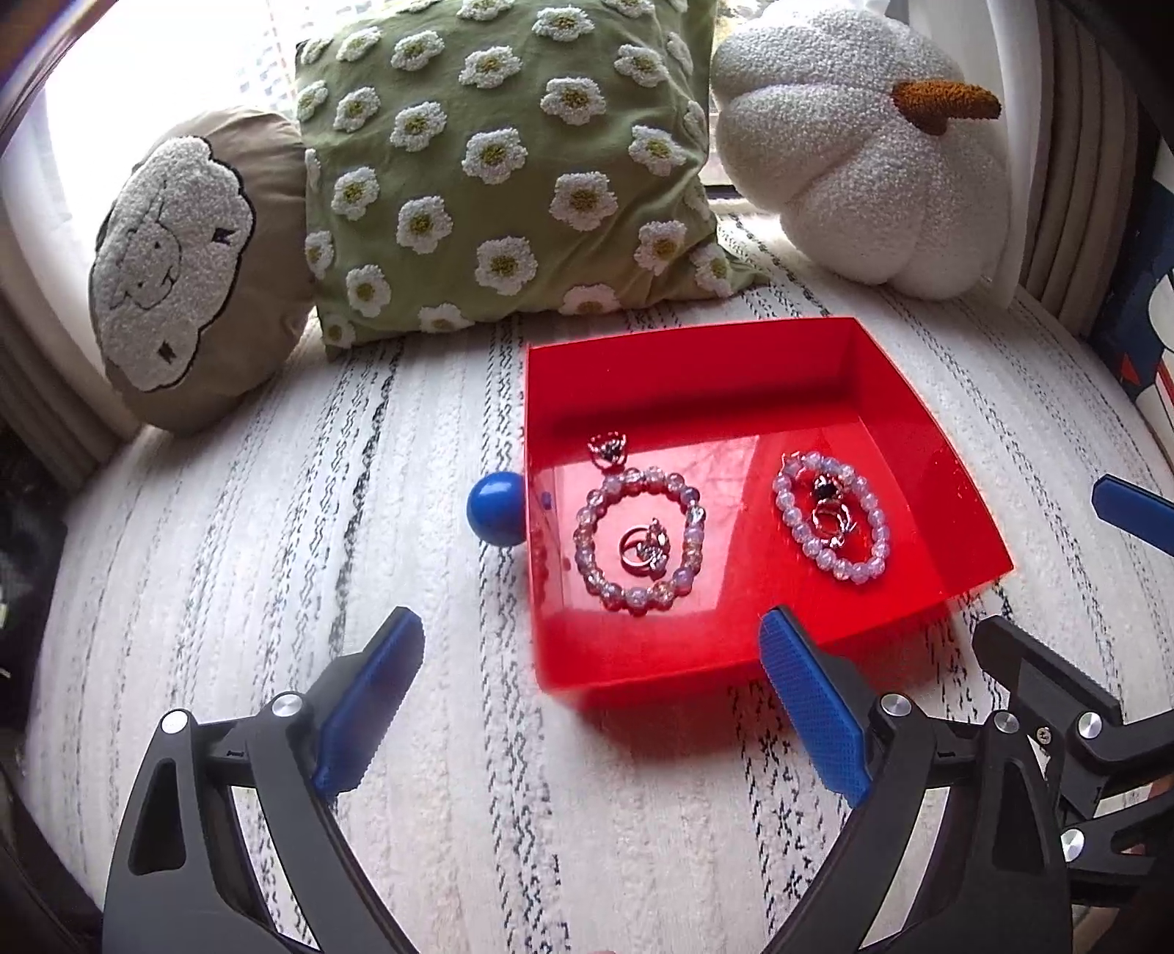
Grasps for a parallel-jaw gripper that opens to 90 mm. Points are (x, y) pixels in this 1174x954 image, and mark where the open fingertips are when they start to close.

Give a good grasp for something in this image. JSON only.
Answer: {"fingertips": [[570, 454], [644, 444]]}

